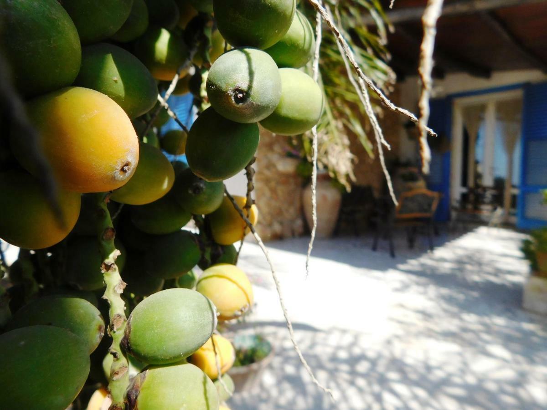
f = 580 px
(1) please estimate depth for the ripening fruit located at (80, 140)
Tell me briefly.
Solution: Estimated at 28.4 cm.
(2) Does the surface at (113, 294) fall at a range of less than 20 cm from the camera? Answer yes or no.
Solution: No.
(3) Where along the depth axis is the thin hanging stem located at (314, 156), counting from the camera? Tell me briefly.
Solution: Looks like 30.9 cm.
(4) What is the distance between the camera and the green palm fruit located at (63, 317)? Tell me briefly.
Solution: The depth is 29.4 cm.
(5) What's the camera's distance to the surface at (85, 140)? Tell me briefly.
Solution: Looks like 28.4 cm.
